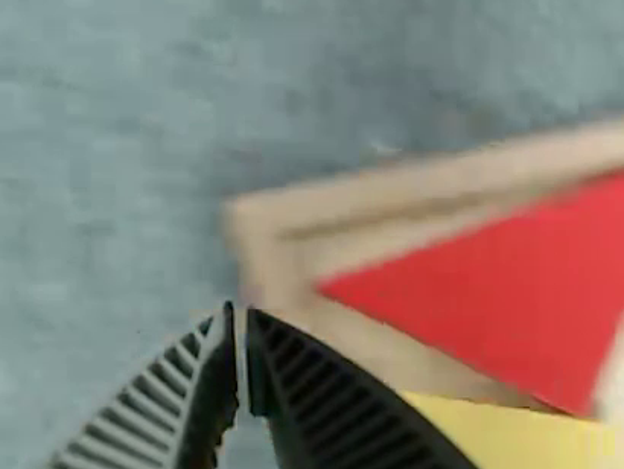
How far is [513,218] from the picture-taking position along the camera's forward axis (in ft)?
0.487

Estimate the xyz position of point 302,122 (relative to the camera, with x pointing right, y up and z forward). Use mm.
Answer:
(-2, 25, 155)

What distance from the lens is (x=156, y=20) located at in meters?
0.155

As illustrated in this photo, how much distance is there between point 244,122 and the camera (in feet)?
0.507

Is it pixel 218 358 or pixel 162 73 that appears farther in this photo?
pixel 162 73

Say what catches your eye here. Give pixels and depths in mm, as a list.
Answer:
- tray [478,169]: 150 mm

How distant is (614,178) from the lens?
0.149 meters

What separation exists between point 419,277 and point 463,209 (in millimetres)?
18

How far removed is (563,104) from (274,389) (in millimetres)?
95

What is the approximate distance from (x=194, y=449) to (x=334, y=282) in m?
0.061

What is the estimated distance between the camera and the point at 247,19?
0.510 ft

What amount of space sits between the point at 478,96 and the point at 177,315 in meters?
0.083

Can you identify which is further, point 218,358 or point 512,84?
point 512,84

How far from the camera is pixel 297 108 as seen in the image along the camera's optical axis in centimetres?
15.5

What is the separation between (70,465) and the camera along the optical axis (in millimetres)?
88

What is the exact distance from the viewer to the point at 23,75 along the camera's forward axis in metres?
0.154

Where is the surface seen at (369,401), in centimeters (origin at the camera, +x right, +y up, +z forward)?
(0.8, -2.5, 10.1)
